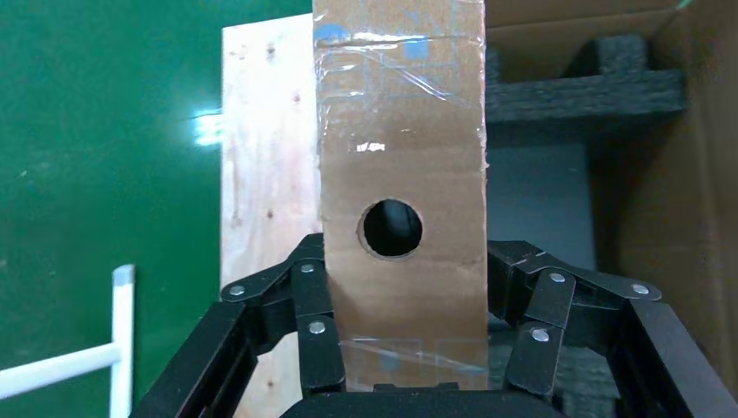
Question: i need the depth for point x=553, y=233
Give it in mm. Format: JSON
Answer: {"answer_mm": 450}

Question: Straight-line distance, point x=587, y=183 to point x=548, y=237 in mm? Format: JSON
Answer: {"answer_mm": 77}

Question: For this image, determine the depth of point x=542, y=227. Give it in mm. Format: JSON
Answer: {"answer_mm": 452}

Question: At what distance from the camera does point x=520, y=221 appear in mm? Format: JSON
Answer: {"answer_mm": 457}

